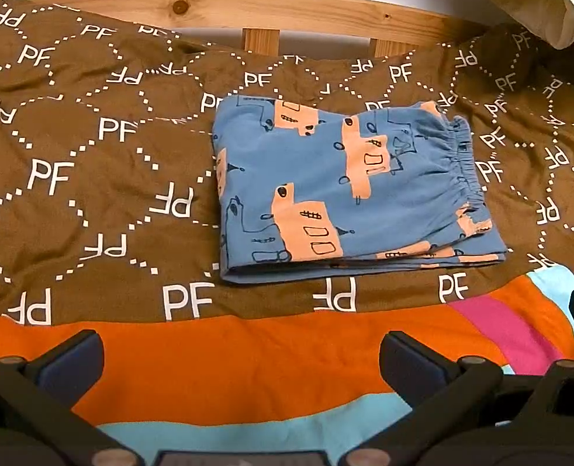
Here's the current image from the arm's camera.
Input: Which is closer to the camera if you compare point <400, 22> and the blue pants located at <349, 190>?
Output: the blue pants located at <349, 190>
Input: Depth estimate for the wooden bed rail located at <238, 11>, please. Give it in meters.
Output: 0.501 m
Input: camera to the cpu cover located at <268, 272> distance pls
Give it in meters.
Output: I don't see the cpu cover anywhere in the frame.
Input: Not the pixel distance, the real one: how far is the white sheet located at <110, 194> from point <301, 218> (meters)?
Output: I'd need a view that shows the white sheet, and this one doesn't.
